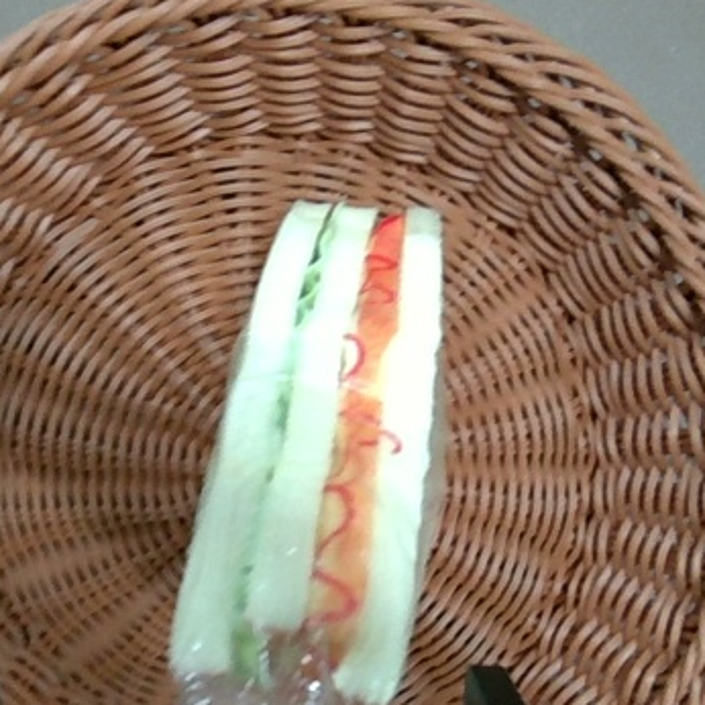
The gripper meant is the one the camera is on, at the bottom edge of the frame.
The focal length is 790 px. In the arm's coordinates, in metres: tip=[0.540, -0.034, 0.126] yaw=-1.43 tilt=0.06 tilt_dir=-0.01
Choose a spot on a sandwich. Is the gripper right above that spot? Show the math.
Sandwich: at (312, 463)
Spot straight below the gripper: (238, 677)
Offset right in the image ≈ 0.017 m
Offset up in the image ≈ 0.041 m
Image right, in the arm's axes = (cos(yaw), sin(yaw)) = (cos(-1.43), sin(-1.43)) = (0.140, -0.990)
Image up, in the arm's axes = (-sin(yaw), cos(yaw)) = (0.990, 0.140)
Move = offset right × image right + offset up × image up = 0.017 × (0.140, -0.990) + 0.041 × (0.990, 0.140) = (0.043, -0.011) m
Goal = tip + move = (0.540, -0.034) + (0.043, -0.011) = (0.583, -0.045) m
Length of the move = √(0.043² + (-0.011)²) = 0.044 m
Lined up (within 0.02 m)? 0.044 ≥ 0.02, so no
